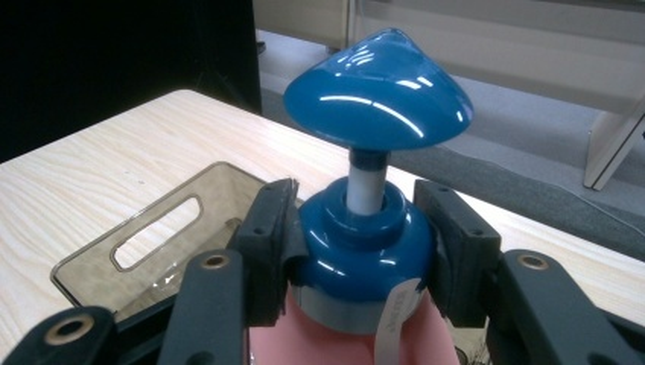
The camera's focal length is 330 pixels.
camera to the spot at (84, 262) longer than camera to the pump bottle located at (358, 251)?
yep
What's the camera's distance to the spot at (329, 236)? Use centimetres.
approx. 7.5 centimetres
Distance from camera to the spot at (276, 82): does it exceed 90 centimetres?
yep
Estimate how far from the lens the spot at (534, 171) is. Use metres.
approx. 1.550 metres
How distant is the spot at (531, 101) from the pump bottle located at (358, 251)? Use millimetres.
approx. 2460 millimetres
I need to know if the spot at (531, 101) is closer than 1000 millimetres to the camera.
nope
